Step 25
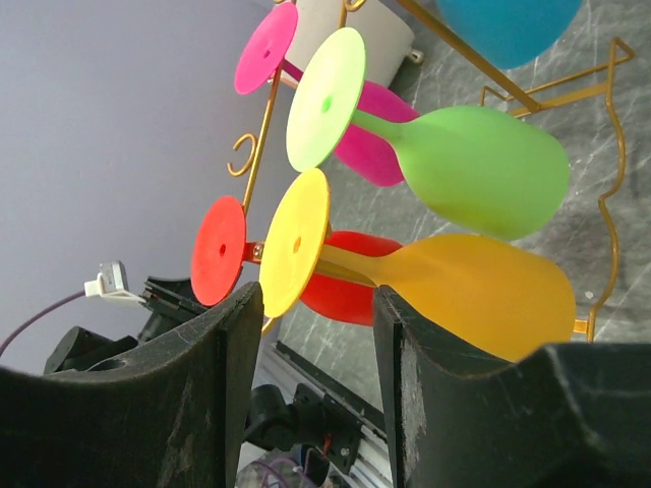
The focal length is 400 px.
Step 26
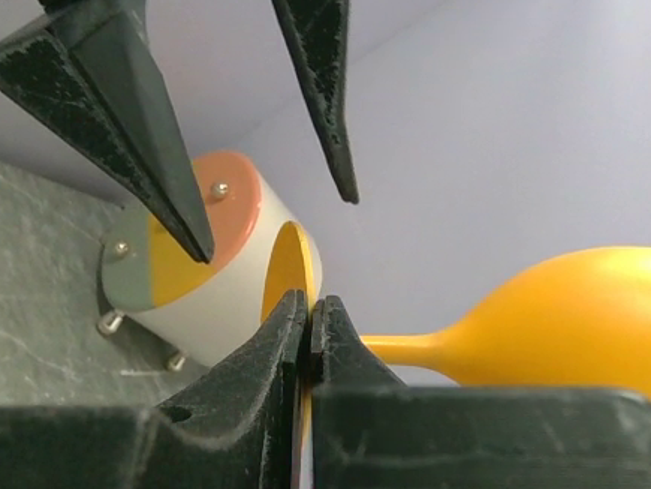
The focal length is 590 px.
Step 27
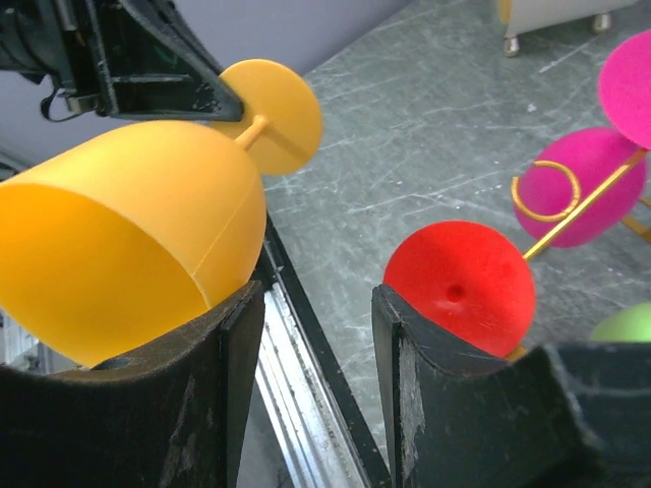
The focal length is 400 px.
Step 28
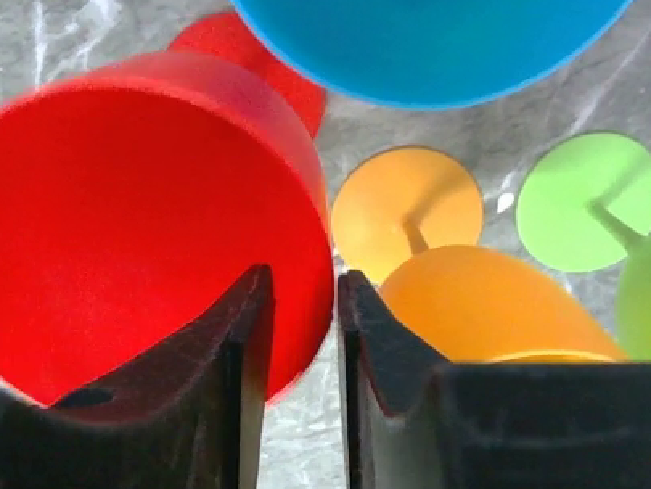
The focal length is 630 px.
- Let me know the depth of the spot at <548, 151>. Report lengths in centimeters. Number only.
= 30.0
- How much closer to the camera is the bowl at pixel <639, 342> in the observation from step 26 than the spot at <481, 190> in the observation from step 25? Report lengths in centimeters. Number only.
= 6.6
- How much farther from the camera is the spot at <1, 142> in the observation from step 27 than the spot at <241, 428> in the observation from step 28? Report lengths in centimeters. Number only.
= 55.1
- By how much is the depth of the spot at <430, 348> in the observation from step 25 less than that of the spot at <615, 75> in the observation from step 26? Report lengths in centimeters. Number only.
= 71.0
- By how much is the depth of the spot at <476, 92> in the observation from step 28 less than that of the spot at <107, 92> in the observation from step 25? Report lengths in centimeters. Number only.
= 60.6
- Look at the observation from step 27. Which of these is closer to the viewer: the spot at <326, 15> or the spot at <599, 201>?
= spot at <599, 201>
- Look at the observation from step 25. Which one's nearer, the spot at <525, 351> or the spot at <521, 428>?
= spot at <521, 428>
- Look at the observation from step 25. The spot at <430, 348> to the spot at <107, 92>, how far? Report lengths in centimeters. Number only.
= 82.9
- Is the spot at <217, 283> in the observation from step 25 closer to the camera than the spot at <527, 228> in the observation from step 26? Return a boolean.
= true
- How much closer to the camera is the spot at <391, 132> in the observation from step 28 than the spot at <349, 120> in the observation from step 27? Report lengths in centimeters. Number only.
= 40.1
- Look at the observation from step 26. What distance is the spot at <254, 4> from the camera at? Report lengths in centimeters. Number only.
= 71.9
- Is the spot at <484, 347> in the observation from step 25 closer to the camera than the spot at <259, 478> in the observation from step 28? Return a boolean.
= true
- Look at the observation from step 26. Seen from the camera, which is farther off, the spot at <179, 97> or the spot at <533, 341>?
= spot at <179, 97>
